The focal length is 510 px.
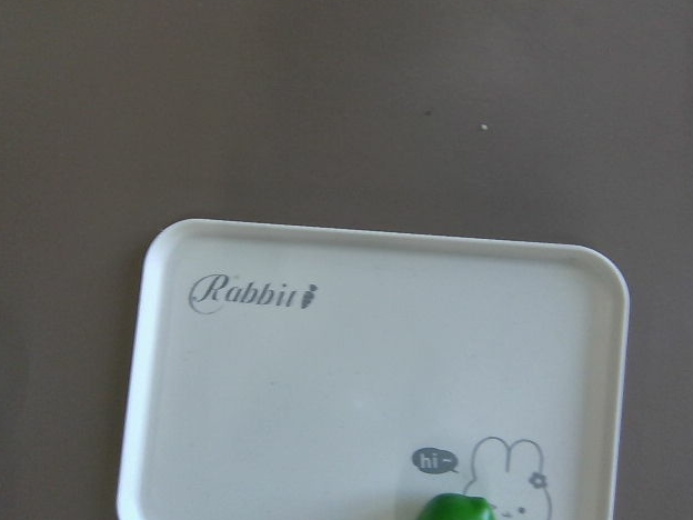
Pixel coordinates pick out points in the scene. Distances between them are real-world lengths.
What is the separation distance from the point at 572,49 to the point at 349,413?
27.5 cm

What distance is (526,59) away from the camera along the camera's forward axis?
1.091 feet

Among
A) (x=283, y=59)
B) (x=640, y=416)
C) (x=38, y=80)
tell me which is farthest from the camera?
(x=38, y=80)

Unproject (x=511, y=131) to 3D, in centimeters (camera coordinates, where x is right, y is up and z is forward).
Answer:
(10.6, 8.3, 33.1)

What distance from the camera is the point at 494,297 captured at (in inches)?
12.78

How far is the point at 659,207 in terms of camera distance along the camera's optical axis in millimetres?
318

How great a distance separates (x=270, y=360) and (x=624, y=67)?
11.64 inches

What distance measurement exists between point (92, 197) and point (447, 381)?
27.6 cm

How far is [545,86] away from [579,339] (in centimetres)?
16.2

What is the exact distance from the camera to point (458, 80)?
33.7 cm

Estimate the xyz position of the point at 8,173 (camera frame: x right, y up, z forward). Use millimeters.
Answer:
(-248, 63, 375)

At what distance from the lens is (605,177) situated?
0.32m

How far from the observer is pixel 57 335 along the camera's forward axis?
14.29 inches

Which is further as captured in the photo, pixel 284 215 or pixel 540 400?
pixel 284 215

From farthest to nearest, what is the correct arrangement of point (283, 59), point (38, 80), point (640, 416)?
point (38, 80)
point (283, 59)
point (640, 416)

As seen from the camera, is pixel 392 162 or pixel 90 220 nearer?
pixel 392 162

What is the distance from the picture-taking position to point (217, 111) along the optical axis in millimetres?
358

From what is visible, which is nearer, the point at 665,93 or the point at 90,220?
the point at 665,93

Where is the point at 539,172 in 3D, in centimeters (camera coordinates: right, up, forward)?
(12.3, 5.6, 32.8)

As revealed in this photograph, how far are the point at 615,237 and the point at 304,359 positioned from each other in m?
0.21

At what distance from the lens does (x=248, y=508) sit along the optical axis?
0.34 m

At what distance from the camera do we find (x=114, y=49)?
370 mm

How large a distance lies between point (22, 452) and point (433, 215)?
1.086 feet
